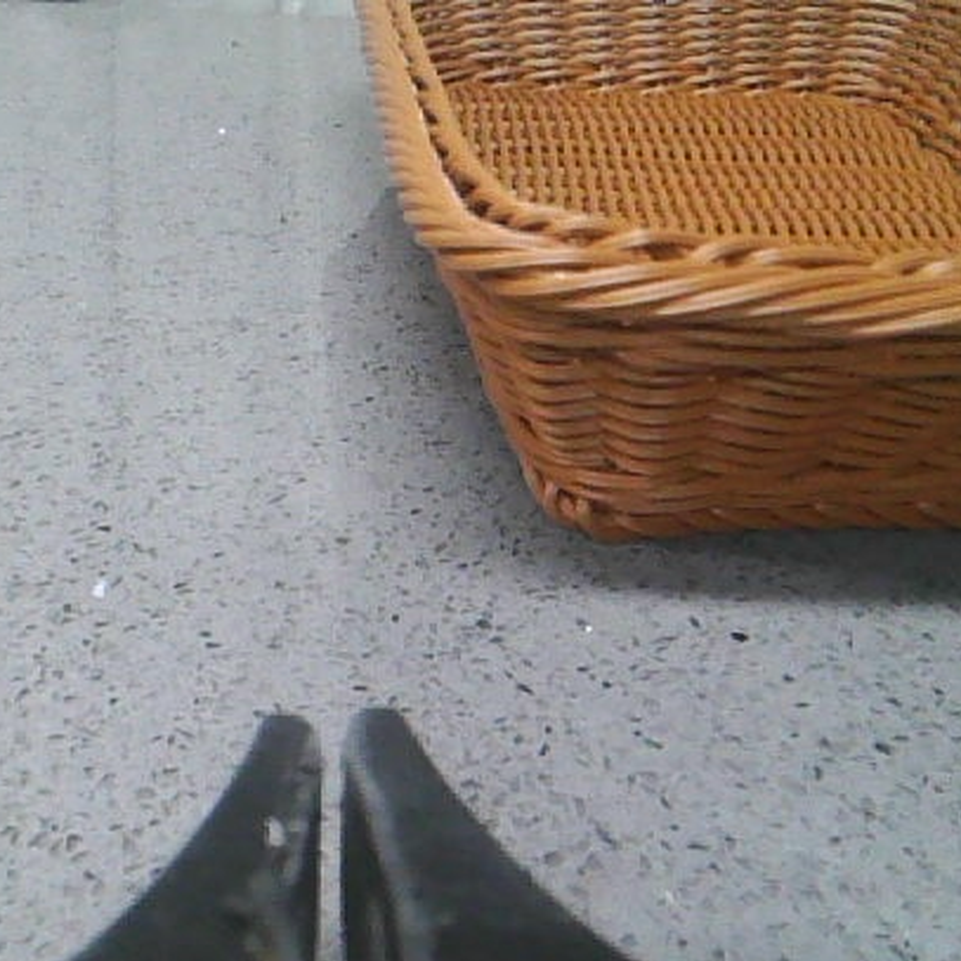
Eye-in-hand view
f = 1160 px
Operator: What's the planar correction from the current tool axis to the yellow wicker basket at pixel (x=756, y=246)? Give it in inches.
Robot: 2.5 right and 1.9 up
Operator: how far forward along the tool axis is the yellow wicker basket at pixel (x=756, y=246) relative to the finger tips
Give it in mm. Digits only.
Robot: 74
